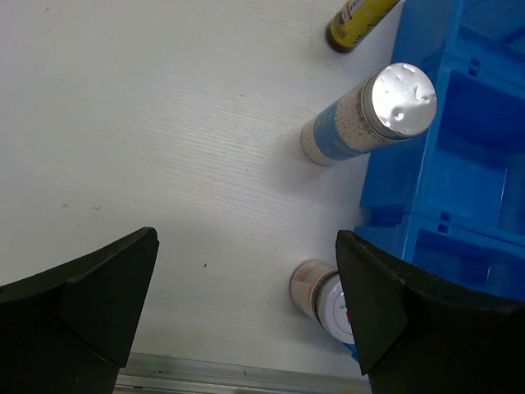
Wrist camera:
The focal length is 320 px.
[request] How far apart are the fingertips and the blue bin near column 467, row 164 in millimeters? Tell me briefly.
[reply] 406 mm, roughly.
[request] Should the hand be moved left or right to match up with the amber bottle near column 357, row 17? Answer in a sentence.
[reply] I'm going with right.
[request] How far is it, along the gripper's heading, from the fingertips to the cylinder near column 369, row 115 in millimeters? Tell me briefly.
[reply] 121 mm from the fingertips.
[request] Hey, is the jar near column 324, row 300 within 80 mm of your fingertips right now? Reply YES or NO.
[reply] NO
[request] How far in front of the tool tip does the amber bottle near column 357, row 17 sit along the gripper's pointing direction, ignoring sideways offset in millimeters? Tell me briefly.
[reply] Looks like 278 mm.
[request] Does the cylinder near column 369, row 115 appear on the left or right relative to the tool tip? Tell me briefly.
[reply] Right.
